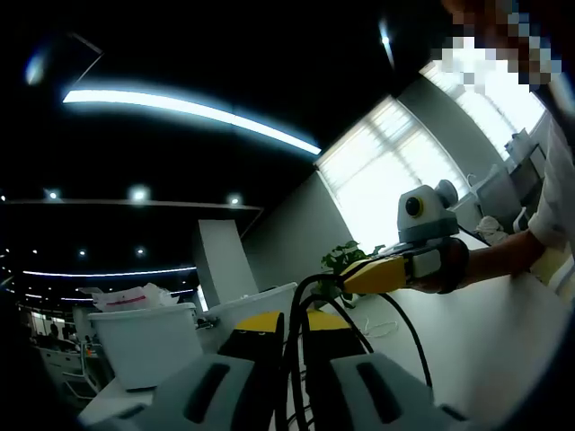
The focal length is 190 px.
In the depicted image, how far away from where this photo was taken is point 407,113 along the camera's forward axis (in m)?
2.034

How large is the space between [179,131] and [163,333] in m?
2.175

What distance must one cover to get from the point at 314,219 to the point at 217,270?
1.780 m

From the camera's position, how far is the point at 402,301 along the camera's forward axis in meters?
0.523

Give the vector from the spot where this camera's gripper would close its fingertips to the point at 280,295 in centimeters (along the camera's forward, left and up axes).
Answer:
(64.7, 5.6, -28.4)

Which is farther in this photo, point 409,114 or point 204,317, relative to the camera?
point 409,114

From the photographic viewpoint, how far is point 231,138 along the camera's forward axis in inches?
87.48

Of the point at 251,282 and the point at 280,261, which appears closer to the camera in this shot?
the point at 251,282

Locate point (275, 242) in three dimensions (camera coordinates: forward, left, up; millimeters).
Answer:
(3845, 385, -497)

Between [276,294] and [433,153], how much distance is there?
245.2cm

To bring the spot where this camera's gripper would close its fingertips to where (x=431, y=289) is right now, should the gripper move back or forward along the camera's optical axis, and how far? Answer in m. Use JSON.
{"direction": "forward", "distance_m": 0.050}

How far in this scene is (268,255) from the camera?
3991 millimetres

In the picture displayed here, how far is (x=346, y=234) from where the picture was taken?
273.3 cm

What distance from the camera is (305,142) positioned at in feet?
8.033

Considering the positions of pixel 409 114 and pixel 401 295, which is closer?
pixel 401 295

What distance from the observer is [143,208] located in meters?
2.486

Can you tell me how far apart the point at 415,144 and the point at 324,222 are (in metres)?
1.845

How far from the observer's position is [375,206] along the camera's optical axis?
2.447m

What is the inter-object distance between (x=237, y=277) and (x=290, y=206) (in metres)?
1.615

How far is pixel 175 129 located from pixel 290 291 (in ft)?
7.075

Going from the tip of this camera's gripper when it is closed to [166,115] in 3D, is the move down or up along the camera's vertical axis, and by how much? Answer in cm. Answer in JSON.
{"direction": "up", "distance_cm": 120.3}

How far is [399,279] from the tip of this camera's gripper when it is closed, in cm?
9.1

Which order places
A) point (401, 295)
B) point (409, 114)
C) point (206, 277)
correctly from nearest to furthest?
point (401, 295) < point (409, 114) < point (206, 277)

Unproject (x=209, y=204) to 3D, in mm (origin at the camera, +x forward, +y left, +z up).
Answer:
(2930, 1404, 238)

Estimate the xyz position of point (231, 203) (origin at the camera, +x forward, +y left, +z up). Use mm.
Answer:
(3214, 1109, 269)

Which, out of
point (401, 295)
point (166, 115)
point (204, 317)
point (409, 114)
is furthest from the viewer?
point (409, 114)

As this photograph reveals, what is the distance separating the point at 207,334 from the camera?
707mm
